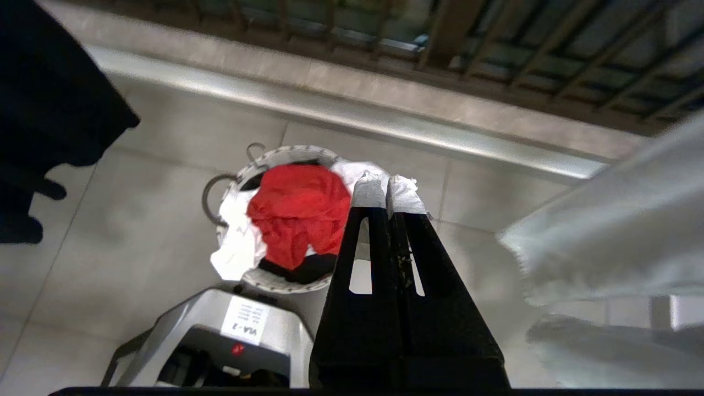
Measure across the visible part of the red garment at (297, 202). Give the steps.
Real size ≈ 21.0 cm
Endpoints: (285, 165), (313, 249)
Size in pixels = sqrt((313 - 285)^2 + (249 - 165)^2) = 89 px
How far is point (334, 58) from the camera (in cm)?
101.1
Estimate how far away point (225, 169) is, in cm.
122.7
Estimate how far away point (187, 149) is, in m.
1.25
